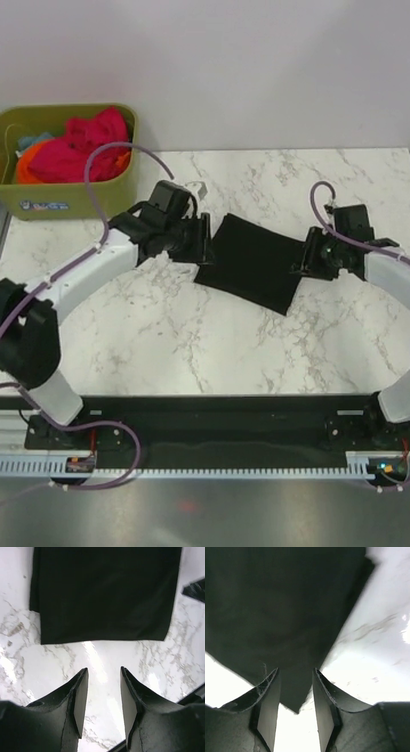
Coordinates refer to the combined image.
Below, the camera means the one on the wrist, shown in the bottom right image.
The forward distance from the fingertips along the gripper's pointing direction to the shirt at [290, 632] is 0.061 m.
